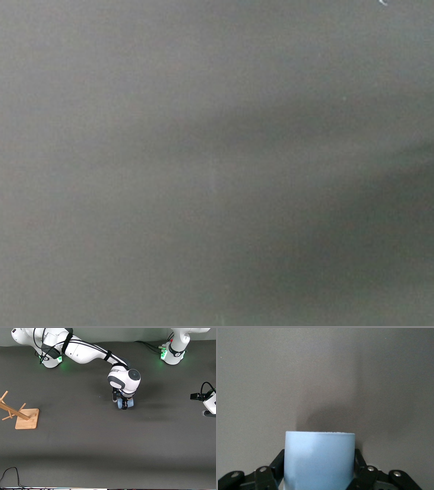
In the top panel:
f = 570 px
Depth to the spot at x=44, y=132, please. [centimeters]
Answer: Roughly 45.4 cm.
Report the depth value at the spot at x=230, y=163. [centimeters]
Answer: Roughly 48.9 cm.
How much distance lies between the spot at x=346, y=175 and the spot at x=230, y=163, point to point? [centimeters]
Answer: Roughly 10.2 cm.
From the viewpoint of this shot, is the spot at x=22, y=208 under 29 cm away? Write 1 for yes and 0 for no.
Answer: 0
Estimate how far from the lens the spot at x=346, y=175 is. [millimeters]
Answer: Roughly 508 mm.
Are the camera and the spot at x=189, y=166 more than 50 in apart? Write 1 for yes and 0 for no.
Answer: 0
